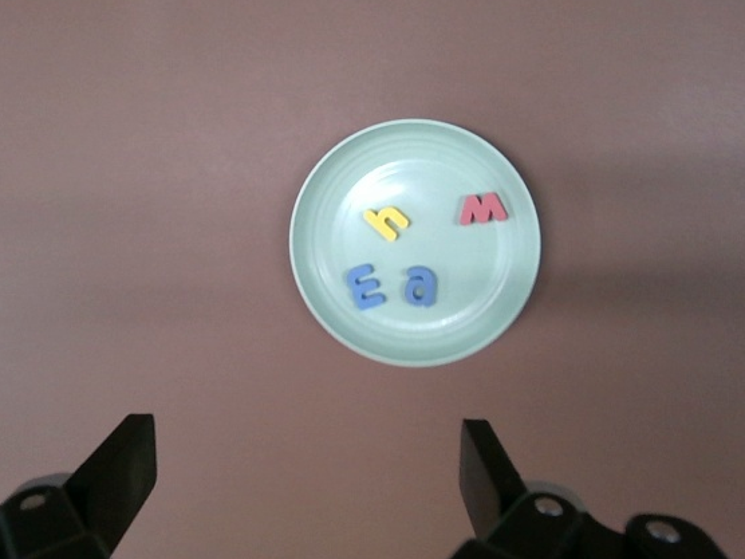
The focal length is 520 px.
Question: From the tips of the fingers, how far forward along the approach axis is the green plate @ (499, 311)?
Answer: About 253 millimetres along the axis.

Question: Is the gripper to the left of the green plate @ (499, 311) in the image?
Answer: Yes

